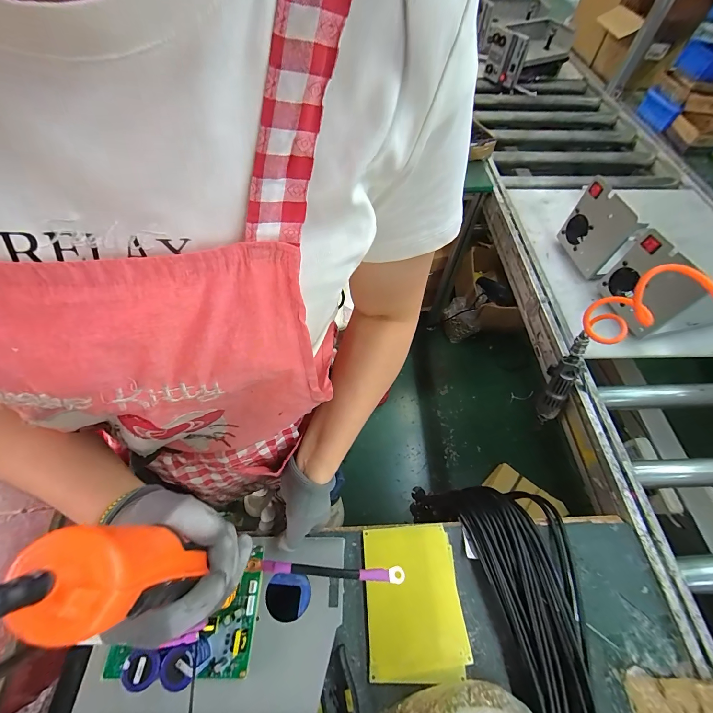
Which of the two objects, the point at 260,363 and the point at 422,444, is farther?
the point at 422,444

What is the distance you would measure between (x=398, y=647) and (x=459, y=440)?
37.61 inches

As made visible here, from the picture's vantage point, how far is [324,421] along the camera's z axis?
1.229 ft

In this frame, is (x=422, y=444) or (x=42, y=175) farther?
(x=422, y=444)

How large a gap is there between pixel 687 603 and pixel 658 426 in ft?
1.652

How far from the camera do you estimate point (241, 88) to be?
0.439 feet

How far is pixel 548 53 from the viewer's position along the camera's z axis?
1.259 metres

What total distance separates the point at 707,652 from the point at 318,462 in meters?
0.573

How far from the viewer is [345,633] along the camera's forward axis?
0.434 m

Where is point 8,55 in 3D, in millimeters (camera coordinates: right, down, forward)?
(-122, -106, 112)

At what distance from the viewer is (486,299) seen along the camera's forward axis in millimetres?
1427

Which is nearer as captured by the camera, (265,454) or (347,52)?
(347,52)

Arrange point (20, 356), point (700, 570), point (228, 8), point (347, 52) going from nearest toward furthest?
point (228, 8), point (347, 52), point (20, 356), point (700, 570)

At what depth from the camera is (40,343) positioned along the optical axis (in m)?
0.161

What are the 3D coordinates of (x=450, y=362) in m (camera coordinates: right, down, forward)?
(0.435, 0.028, 1.483)

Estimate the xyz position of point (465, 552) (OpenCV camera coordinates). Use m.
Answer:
(0.163, 0.293, 0.478)

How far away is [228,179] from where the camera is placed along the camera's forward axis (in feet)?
0.487

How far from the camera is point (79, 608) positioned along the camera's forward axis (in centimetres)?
12.6

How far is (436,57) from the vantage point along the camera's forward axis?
14.8 cm

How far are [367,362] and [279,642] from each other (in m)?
0.336

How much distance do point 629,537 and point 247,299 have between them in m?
0.657

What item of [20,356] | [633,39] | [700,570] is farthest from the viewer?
[633,39]

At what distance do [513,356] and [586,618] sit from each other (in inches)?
47.31
